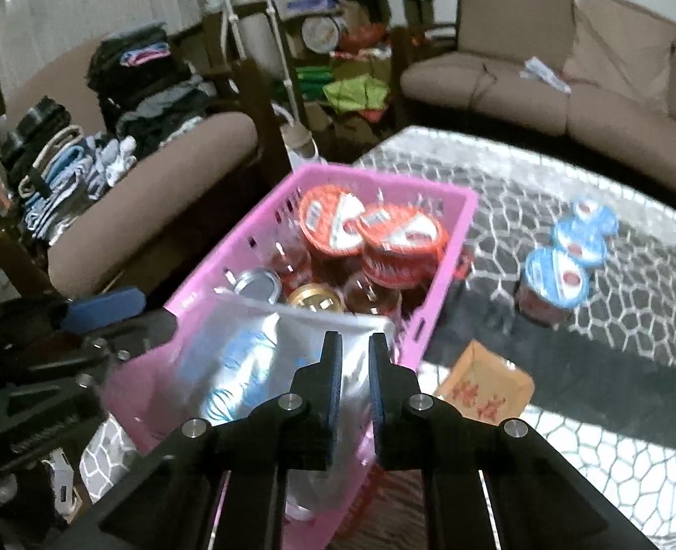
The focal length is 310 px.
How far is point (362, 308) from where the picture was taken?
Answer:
That's 24.5 cm.
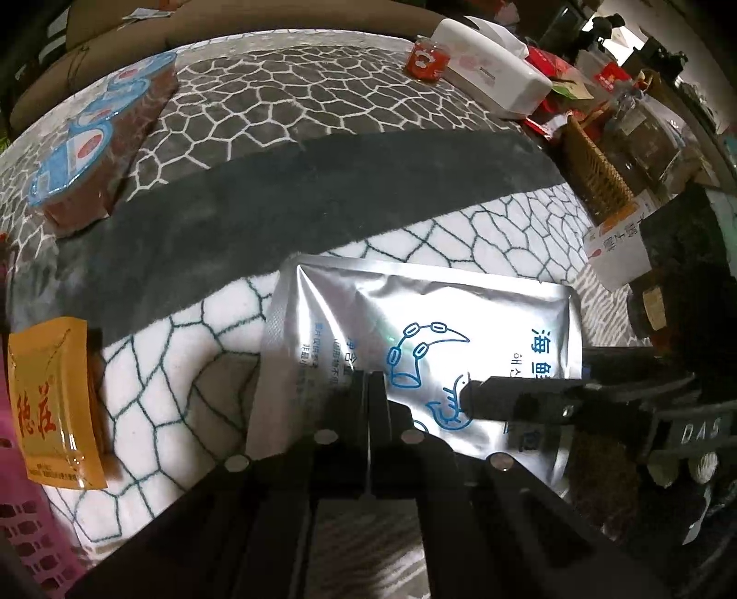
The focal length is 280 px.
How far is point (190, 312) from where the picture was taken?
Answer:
That's 11.7 cm.
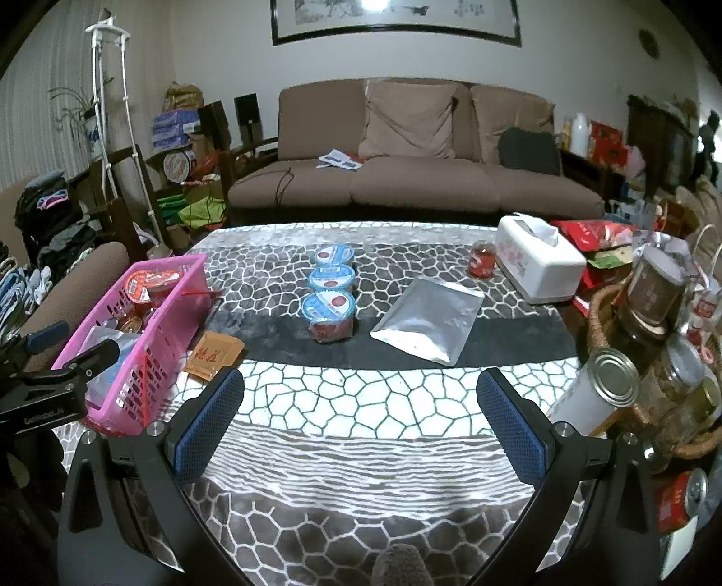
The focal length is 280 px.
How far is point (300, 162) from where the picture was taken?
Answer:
That's 140.6 cm.
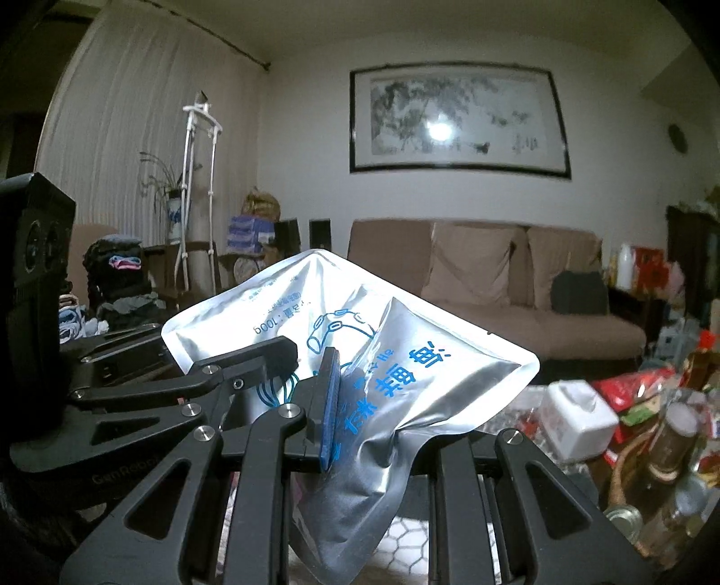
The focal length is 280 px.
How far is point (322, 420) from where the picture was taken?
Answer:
That's 7.4 cm.
